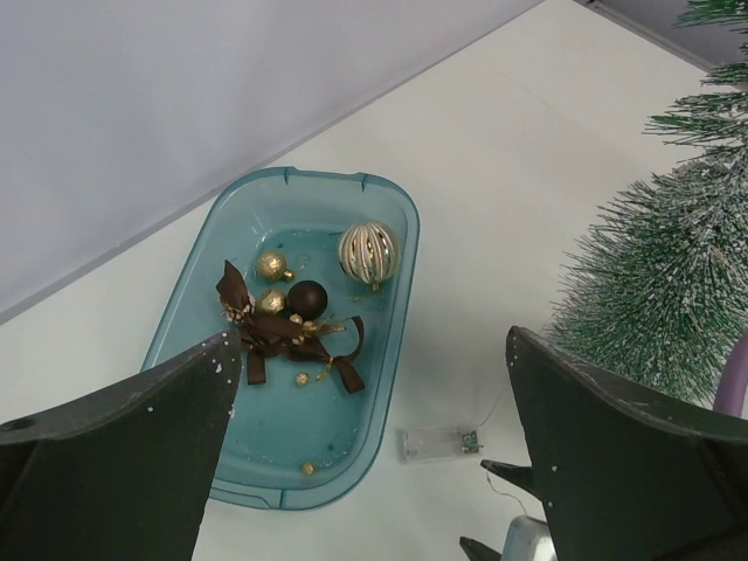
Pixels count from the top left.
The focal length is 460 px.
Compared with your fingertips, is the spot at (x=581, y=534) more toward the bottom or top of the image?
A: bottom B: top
A
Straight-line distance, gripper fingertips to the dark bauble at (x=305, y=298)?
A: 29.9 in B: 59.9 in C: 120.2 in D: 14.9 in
D
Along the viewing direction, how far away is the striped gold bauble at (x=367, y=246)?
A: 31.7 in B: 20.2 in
B
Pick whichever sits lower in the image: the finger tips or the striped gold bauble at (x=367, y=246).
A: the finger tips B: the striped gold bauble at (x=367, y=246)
A
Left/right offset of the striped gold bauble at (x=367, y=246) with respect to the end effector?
Left by 0.3 in.
